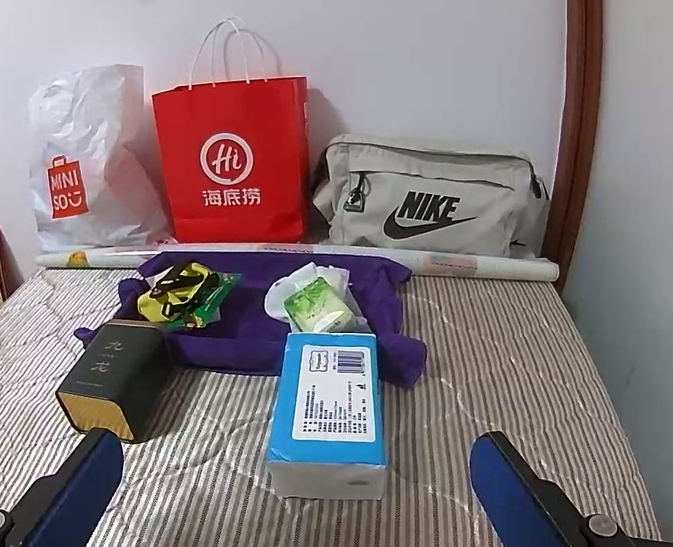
Report the depth value at the point at (165, 229). (Unit: millimetres) Reply in plain English.
=> 715 millimetres, roughly.
Seen from the camera, which is farther off, the point at (59, 135) or the point at (29, 344)? Reply in plain English.
=> The point at (59, 135) is the farther one.
The point at (424, 34) closer than 1000 millimetres to the lens? Reply YES or NO.
=> YES
what depth is the point at (618, 239) at
(Unit: millimetres) Reply in plain English.
=> Roughly 601 millimetres from the viewpoint.
Is the point at (486, 402) further back in the scene than the point at (251, 337)? Reply YES or NO.
=> NO
What's the distance between the point at (29, 344) and the point at (165, 229)? (Unit: millimetres) Reply in plain English.
=> 321 millimetres or so.
